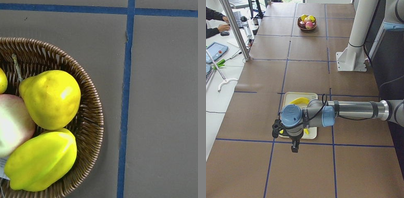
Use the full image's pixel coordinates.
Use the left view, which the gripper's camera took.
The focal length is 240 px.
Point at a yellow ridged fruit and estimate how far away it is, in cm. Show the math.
Location: (42, 160)
Edge pixels: (10, 183), (75, 138)
Size in the image = √((75 − 10)² + (183 − 138)²) = 79 px
Actual size ≈ 9.9 cm
Distance from the camera = focal length × actual size / size in the image = 240 × 9.9 / 79 = 30.1 cm
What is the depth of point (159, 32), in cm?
34.9
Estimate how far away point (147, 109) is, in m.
0.355
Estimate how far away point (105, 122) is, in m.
0.359
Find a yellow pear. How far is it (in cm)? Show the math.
Location: (51, 98)
Edge pixels: (41, 73), (66, 125)
Size in the image = √((66 − 41)² + (125 − 73)²) = 58 px
Actual size ≈ 7.4 cm
Distance from the camera = focal length × actual size / size in the image = 240 × 7.4 / 58 = 30.6 cm
